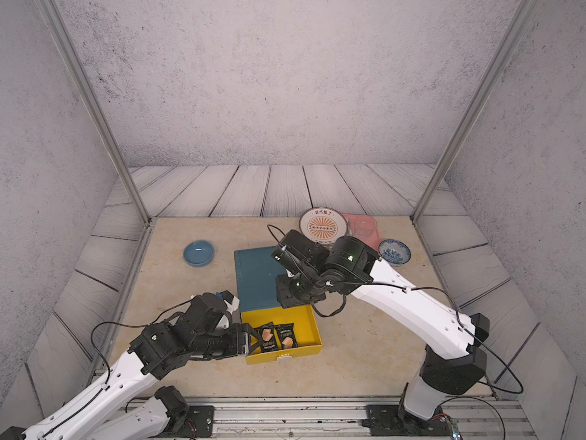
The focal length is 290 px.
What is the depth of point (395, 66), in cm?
82.9
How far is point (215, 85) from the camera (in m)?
0.868
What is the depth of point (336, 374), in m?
0.830
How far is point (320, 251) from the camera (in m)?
0.498
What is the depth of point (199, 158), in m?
1.063
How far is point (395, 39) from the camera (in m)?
0.778
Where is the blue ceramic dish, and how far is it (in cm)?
(199, 253), 110.2 cm
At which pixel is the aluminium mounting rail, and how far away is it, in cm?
(235, 420), 76.1 cm
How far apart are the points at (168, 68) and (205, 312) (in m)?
0.722
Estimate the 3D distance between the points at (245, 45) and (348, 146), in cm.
47.3
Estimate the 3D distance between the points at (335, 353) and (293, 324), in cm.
21.2
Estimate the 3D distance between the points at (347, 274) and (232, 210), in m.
0.876
